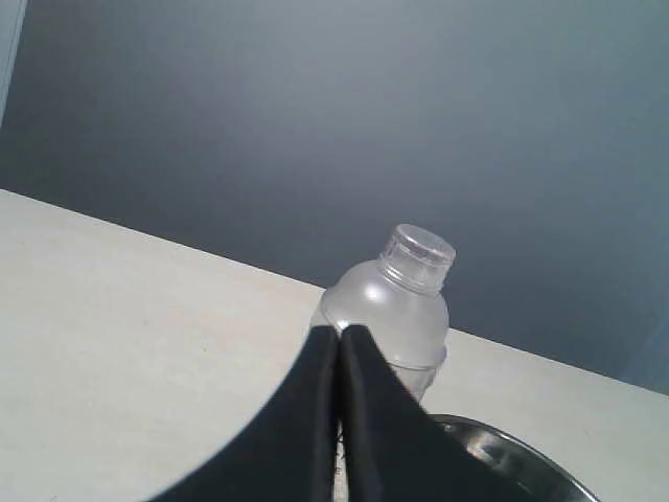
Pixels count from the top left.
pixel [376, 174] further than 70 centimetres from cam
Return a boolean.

true

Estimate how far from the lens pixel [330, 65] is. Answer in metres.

0.886 metres

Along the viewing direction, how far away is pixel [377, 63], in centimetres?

89.1 centimetres

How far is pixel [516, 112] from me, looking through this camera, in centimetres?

94.3 centimetres

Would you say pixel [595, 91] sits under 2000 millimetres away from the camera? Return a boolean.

true

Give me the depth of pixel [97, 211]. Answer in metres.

0.942 metres

